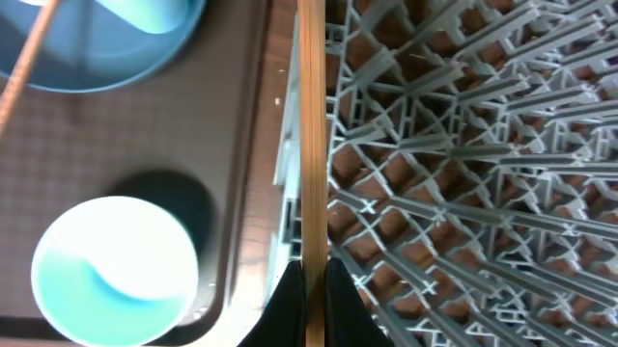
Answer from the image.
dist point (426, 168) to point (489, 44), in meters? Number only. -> 0.137
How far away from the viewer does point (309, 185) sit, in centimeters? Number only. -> 9.0
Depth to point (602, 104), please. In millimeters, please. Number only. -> 285
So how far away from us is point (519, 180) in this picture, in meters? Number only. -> 0.310
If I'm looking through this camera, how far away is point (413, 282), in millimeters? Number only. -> 253
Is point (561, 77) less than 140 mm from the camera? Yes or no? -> no
